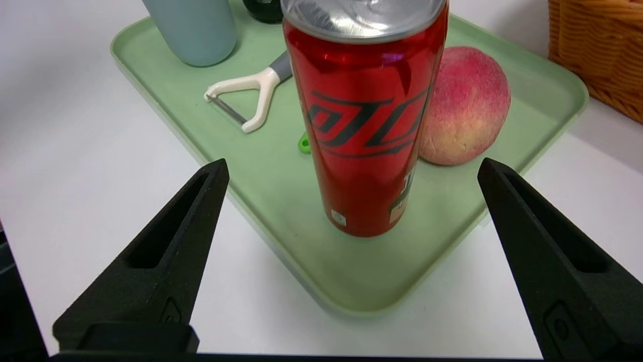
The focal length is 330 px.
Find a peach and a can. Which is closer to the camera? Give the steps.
Peach: pixel (467, 105), depth ≈ 19.6 cm
Can: pixel (365, 116), depth ≈ 11.6 cm
Compare the depths: 11.6 < 19.6
Closer to the camera: can
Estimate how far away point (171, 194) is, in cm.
24.4
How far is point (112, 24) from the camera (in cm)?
36.7
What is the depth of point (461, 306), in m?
0.194
